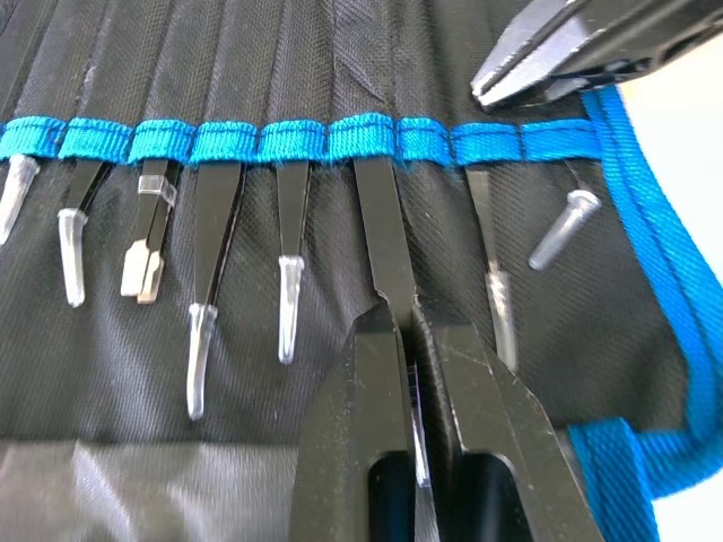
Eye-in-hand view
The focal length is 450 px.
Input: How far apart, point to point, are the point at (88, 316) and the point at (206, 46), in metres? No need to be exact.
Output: Around 0.09 metres
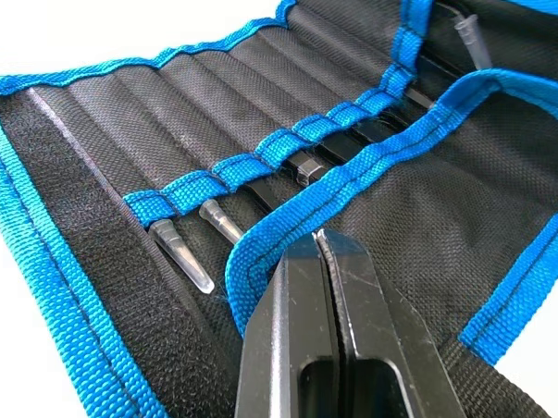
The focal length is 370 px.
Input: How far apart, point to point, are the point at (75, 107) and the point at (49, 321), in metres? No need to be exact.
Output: Around 0.08 metres
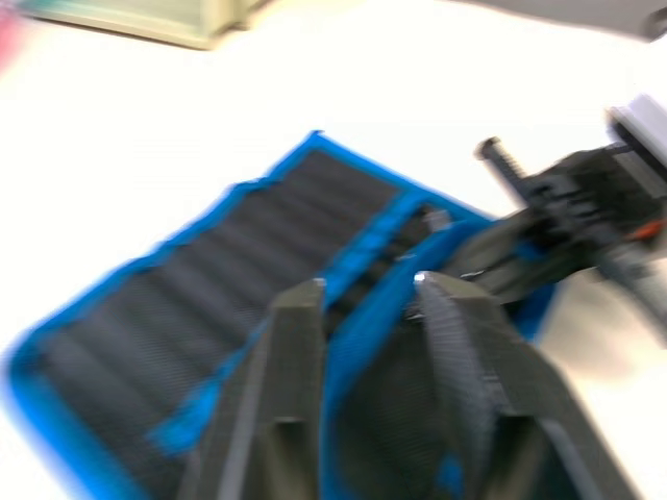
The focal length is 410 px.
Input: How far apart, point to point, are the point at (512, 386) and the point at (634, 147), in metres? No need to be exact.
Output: Around 0.13 metres
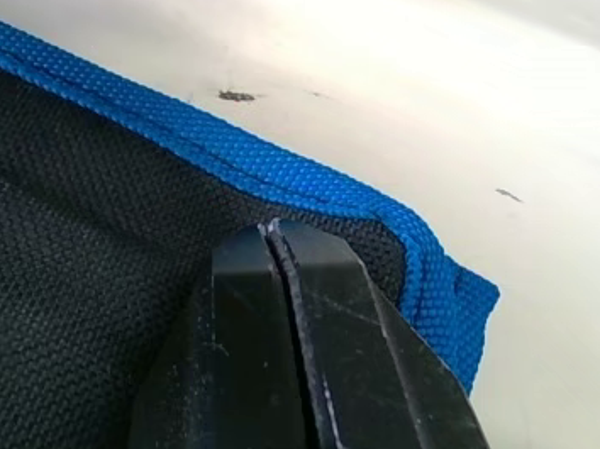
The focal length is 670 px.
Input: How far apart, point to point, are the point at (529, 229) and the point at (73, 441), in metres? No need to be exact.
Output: Around 0.10 metres
